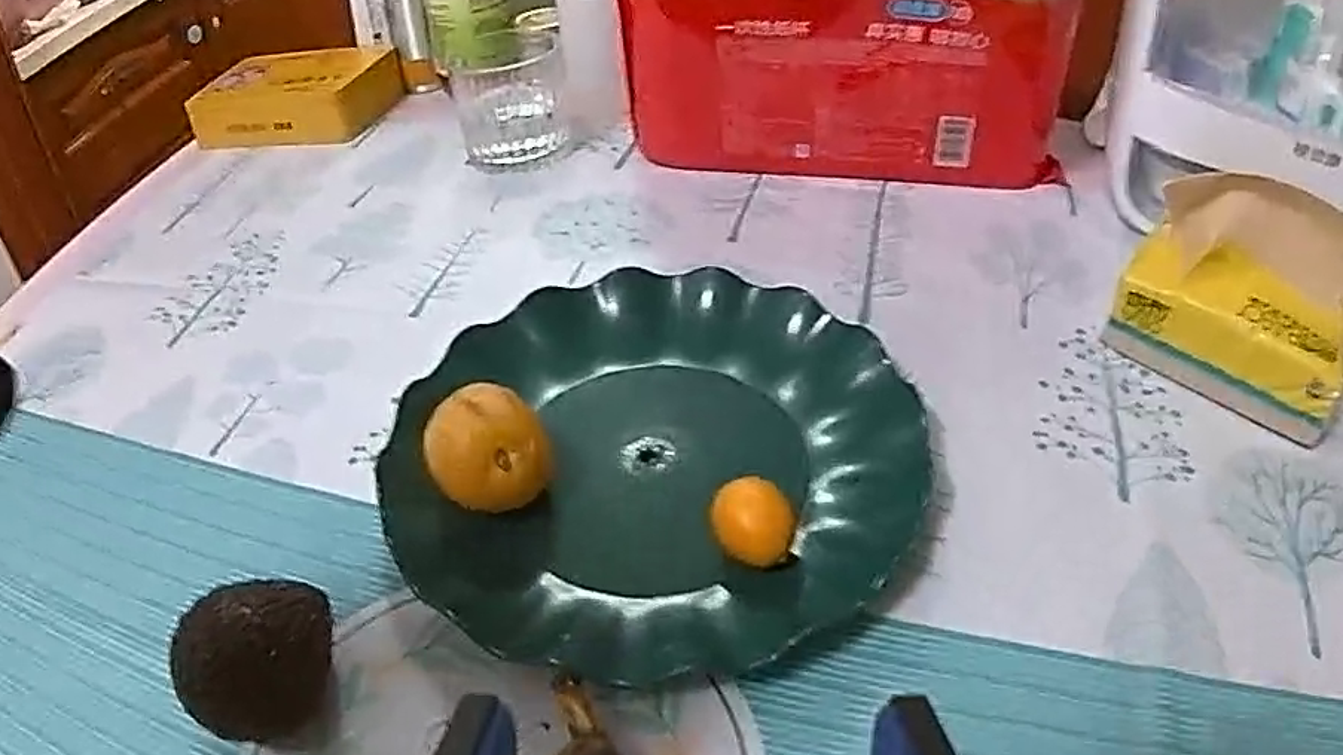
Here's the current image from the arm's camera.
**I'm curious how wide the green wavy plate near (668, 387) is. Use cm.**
23.7 centimeters

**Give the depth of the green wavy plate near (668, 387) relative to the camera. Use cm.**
44.0 centimeters

